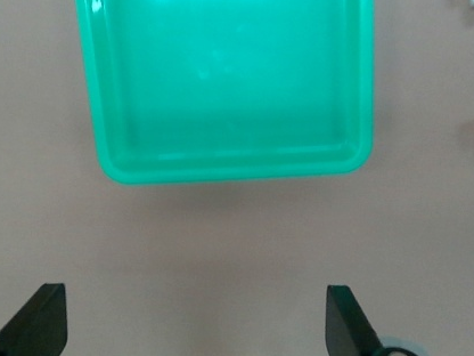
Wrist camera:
* **planar gripper move to the green tray located at (228, 57) (centimetres; positive means right and down):** +1.3, -11.5
* **the green tray located at (228, 57) approach depth from fingertips (centimetres):** 38.8
